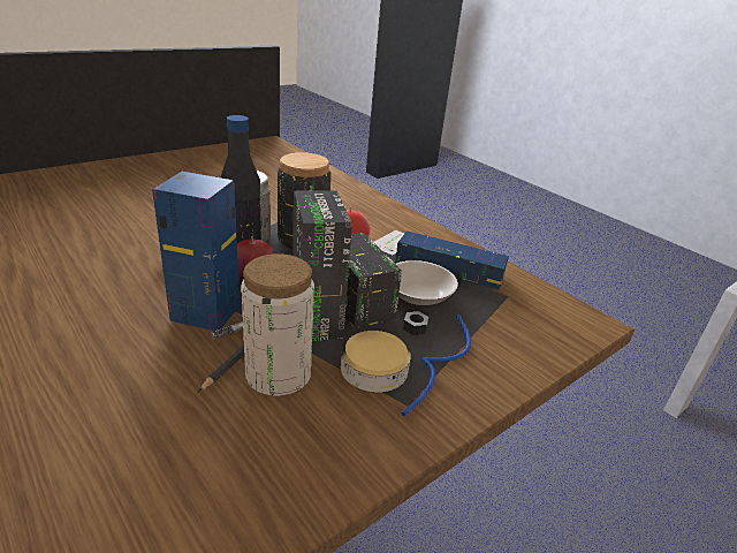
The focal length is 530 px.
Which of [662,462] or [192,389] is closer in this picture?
[192,389]

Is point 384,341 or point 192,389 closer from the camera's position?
point 192,389

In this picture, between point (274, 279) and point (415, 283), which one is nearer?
point (274, 279)

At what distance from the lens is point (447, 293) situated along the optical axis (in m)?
0.818

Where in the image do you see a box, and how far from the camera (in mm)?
(325, 256), 647 mm

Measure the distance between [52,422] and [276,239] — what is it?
1.569 feet

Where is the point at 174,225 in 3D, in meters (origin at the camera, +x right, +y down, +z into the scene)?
(-0.234, -0.062, 0.641)

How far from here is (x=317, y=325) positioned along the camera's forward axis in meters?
0.699

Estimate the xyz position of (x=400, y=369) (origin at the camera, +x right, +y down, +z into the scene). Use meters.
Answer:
(0.038, 0.110, 0.630)

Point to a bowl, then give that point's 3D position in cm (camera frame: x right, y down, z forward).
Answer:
(425, 282), at (9.2, 1.0, 85.4)

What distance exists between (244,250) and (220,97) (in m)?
0.695

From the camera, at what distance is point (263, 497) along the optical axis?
507mm

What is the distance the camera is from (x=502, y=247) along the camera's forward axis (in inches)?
111.06

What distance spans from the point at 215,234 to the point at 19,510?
13.28 inches

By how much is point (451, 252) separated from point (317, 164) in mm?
264

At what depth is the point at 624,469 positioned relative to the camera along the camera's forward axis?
1614 millimetres

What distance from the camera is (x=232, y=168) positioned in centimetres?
78.3

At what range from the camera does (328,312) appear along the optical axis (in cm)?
69.3

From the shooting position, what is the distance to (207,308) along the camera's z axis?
69.4 centimetres
